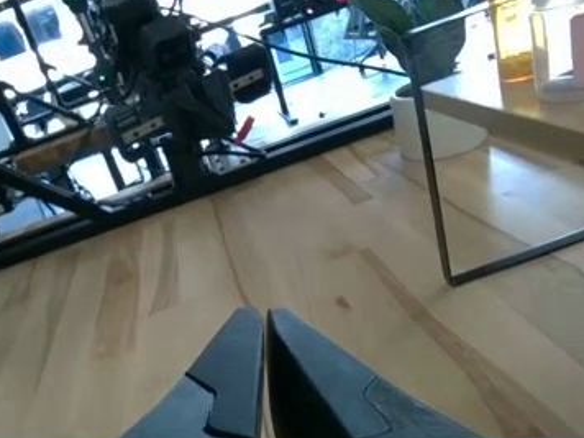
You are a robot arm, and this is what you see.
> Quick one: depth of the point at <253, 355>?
3.2 in
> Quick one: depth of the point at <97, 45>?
22.1 in
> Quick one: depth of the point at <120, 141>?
21.4 in
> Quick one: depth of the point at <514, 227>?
17.2 in
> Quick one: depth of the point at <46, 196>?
27.8 in
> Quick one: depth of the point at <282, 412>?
3.4 in
